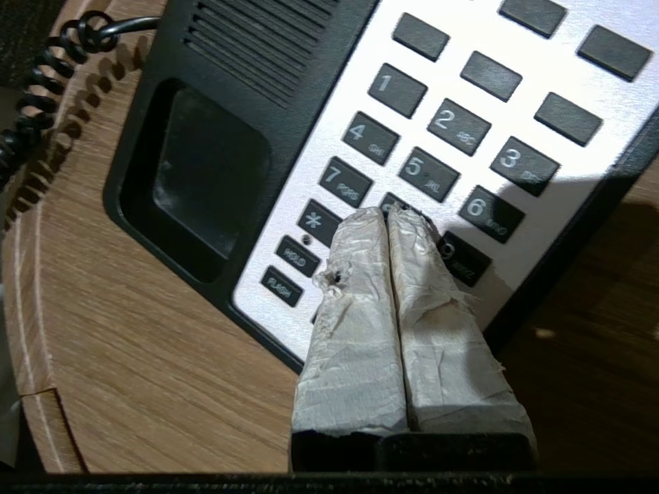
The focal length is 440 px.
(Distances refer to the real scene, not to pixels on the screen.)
Give me the direct distance from the point at (218, 48) to the point at (512, 357).

~0.140 meters

Depth to the point at (218, 48), please.

Its depth is about 0.142 meters.

How far does the point at (512, 357) lie from the point of view of this shot?

The depth is 0.145 meters.

Estimate the camera's range to the point at (178, 39).

Estimated at 0.148 meters.

Depth estimate for the point at (193, 50), please.

Close to 0.146 meters.

